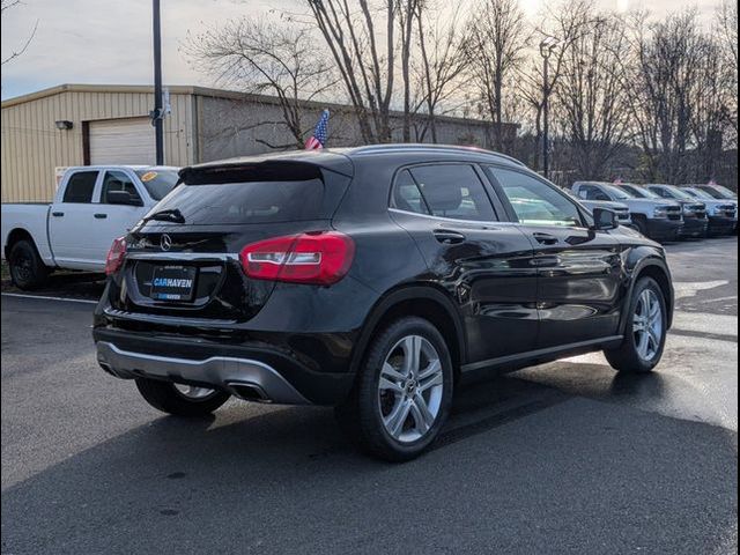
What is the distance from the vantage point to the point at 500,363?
5.16 meters

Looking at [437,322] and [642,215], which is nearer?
[437,322]

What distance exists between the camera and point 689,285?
1317 centimetres

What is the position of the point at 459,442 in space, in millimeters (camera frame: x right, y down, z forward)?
(518, 953, 4844)

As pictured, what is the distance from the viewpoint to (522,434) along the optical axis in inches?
197

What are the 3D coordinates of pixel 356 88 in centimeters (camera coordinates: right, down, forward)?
(-33, -471, 2088)

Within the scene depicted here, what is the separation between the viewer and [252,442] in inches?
191

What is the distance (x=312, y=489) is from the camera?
13.4ft

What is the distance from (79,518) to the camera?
3.69m

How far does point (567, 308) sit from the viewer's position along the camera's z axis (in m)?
5.70

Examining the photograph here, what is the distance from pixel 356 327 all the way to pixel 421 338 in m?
0.55

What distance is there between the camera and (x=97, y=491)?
4020mm

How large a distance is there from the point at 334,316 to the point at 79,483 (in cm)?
150

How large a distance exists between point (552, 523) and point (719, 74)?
38310mm

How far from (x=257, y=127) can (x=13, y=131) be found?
10.5 m

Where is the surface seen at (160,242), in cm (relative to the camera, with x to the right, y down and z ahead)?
(-114, -19, 455)

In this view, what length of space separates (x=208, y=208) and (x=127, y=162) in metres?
24.4

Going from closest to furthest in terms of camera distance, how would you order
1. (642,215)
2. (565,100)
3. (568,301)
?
(568,301) → (642,215) → (565,100)

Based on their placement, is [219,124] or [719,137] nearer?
[219,124]

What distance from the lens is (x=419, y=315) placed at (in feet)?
15.4

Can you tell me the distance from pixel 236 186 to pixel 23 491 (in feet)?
6.26

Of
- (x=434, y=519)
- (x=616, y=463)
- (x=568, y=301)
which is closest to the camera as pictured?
(x=434, y=519)

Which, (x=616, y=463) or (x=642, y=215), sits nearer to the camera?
(x=616, y=463)
